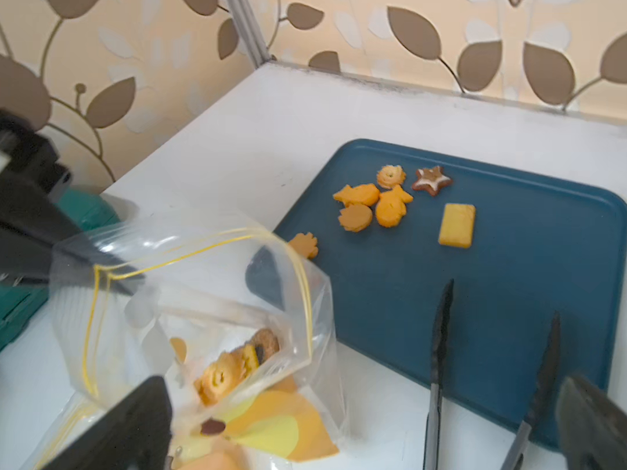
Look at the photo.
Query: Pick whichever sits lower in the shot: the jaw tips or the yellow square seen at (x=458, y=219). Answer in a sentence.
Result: The jaw tips are lower in the shot.
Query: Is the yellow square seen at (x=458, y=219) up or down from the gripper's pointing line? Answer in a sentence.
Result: For pointing at the yellow square seen at (x=458, y=219), the required vertical shift in the tool frame is down.
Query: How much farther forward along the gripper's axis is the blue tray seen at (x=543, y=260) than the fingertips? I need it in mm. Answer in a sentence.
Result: The axial distance from the jaws to the blue tray seen at (x=543, y=260) is 264 millimeters.
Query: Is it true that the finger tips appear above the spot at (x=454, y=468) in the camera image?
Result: Yes.
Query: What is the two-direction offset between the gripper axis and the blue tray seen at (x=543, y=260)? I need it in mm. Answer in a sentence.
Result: The sideways and vertical offset from the gripper's axis to the blue tray seen at (x=543, y=260) is 190 millimeters to the right and 163 millimeters down.
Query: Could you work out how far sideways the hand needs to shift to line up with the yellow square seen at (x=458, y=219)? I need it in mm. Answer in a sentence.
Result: For the fingers to line up with the yellow square seen at (x=458, y=219), the hand should shift 115 millimeters to the right.
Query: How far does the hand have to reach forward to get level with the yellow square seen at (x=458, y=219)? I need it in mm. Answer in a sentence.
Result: Along the tool axis, the yellow square seen at (x=458, y=219) sits beyond the tool tip by 322 millimeters.
